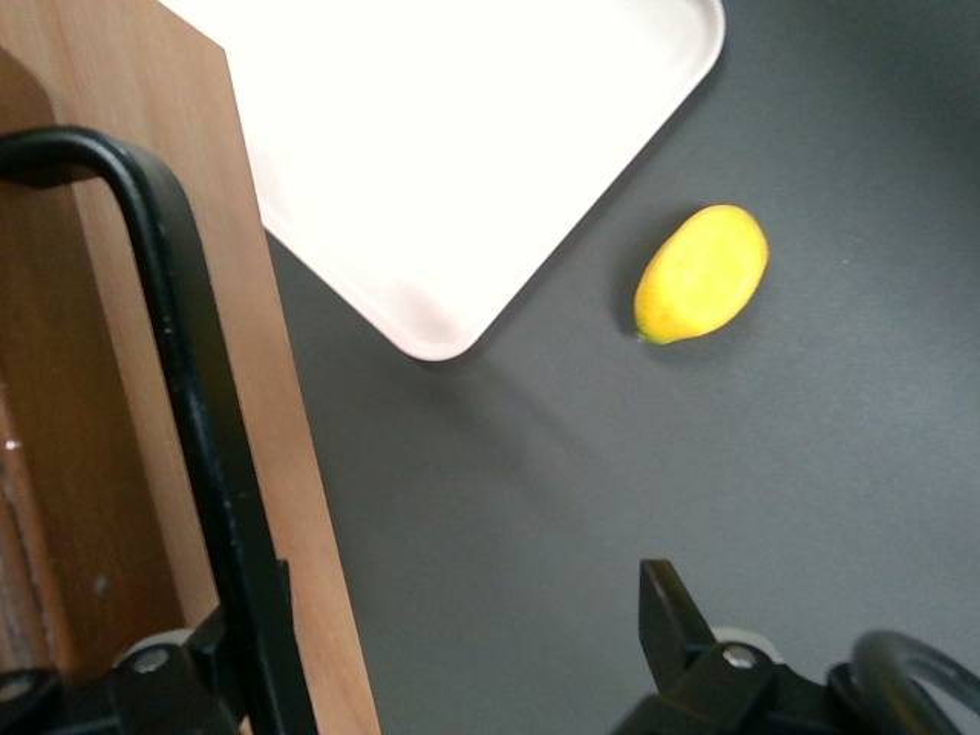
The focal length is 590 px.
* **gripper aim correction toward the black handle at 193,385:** Left 0.045 m, up 0.056 m
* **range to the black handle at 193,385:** 0.106 m
